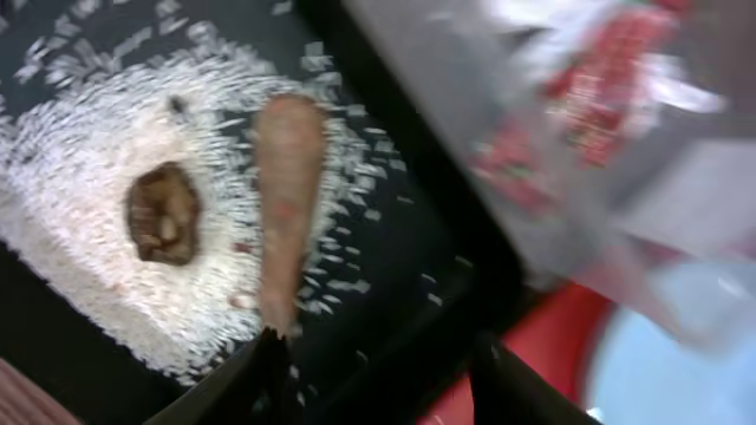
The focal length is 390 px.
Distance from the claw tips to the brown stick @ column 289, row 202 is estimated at 9 centimetres.
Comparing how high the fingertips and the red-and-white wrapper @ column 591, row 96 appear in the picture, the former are lower.
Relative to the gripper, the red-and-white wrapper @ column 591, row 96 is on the right.
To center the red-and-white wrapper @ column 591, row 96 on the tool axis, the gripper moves 11 centimetres right and 4 centimetres up.
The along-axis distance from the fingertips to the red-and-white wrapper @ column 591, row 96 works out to 14 centimetres.
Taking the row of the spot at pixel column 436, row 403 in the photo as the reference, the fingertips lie above it.
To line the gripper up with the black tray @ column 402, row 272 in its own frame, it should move 1 centimetre right and 5 centimetres down.
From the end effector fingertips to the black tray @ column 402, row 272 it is 12 centimetres.
